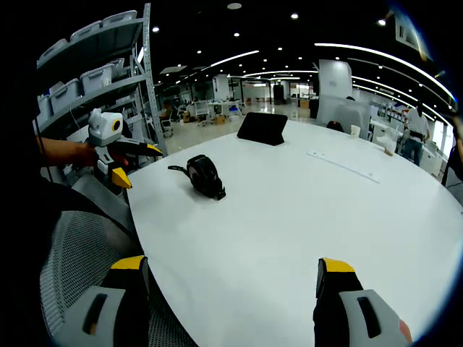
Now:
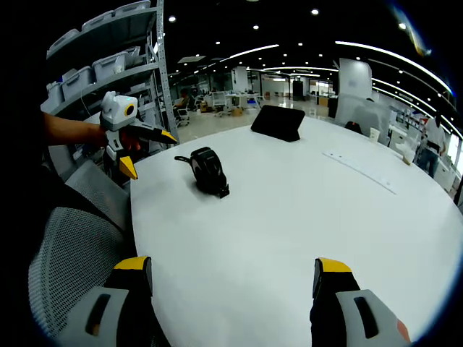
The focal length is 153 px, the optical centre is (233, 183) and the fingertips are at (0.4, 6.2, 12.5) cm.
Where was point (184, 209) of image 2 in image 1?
[184, 212]
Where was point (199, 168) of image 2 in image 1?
[196, 174]
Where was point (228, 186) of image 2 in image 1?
[224, 189]
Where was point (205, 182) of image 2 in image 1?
[203, 186]
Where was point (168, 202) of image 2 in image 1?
[168, 208]
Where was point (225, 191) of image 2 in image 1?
[222, 193]
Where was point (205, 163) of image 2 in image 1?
[202, 169]
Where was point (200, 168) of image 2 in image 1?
[198, 173]
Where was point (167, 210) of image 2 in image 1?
[168, 214]
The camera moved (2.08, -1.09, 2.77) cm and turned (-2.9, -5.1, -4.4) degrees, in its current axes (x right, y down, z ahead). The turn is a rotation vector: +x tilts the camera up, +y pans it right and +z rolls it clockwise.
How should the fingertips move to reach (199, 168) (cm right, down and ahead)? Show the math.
In image 1: (196, 174)
Lens distortion: small
Corrected for the turn = (196, 174) rotated by (2.9, 5.1, 4.4) degrees = (211, 164)
Parallax in x = 211 − 199 = 12 px
Pixels from centre = 211 − 233 = -22 px
Depth = (focal length × move right − pixels from centre × move ahead) / parallax = (153 × 2.08 − (-22) × 2.77) / 12 = (318.24 − (-60.94)) / 12 = 379.18 / 12 = 31.6 cm
Right of the camera ≈ -7.2 cm
Down from the camera ≈ -3.1 cm
Offset = (right, down, depth) − fingertips = (-7.2, -3.1, 31.6) − (0.4, 6.2, 12.5) = (-7.6, -9.3, 19.1) cm
Between the fingers? no
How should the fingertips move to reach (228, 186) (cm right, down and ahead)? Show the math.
In image 1: (224, 189)
Lens distortion: small
Corrected for the turn = (224, 189) rotated by (2.9, 5.1, 4.4) degrees = (237, 181)
Parallax in x = 237 − 228 = 9 px, too small to triangulate
Depth ≈ 32.3 cm
Right of the camera = (x − centre x) × depth / focal length = (228 − 233) × 32.3 / 153 = -1.1 cm
Down from the camera = (y − centre y) × depth / focal length = (186 − 183) × 32.3 / 153 = 0.6 cm
Offset = (right, down, depth) − fingertips = (-1.1, 0.6, 32.3) − (0.4, 6.2, 12.5) = (-1.5, -5.6, 19.8) cm
Between the fingers? no
